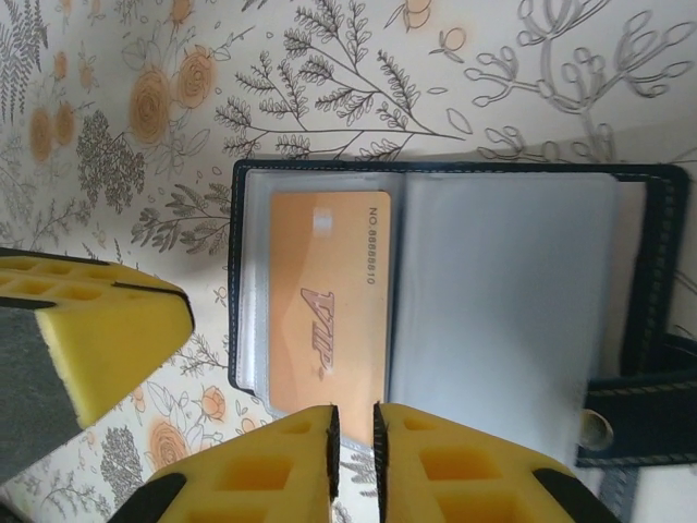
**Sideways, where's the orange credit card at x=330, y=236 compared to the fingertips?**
0.8 centimetres to the left

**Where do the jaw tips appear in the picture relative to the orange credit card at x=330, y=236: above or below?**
Below

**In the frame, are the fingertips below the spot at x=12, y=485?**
No

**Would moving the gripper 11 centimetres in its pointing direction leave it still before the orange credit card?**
No

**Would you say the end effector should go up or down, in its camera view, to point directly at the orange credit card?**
Up

